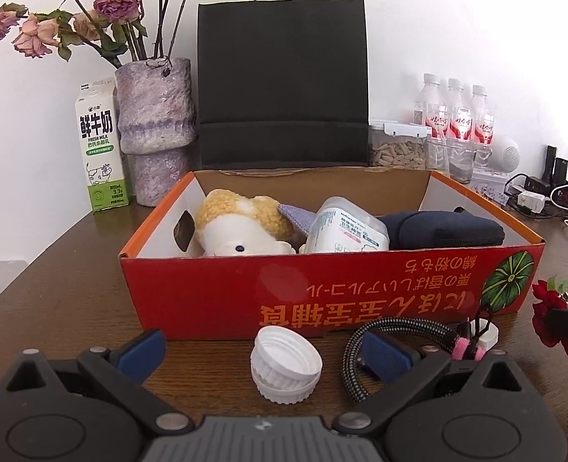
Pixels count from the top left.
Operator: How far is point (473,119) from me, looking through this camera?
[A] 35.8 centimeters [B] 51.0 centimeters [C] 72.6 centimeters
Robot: B
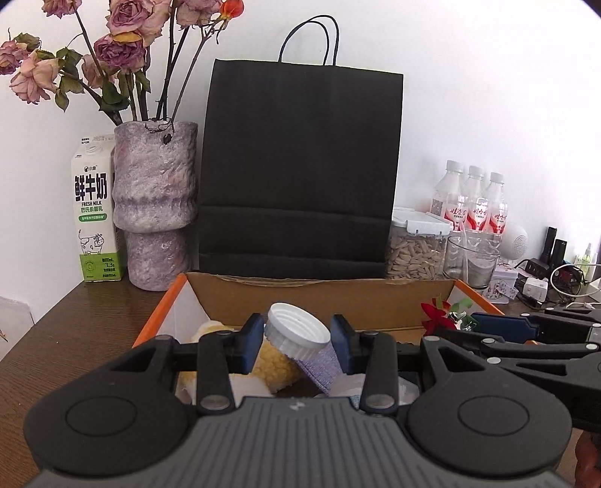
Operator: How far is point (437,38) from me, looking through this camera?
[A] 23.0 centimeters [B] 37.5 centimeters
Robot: B
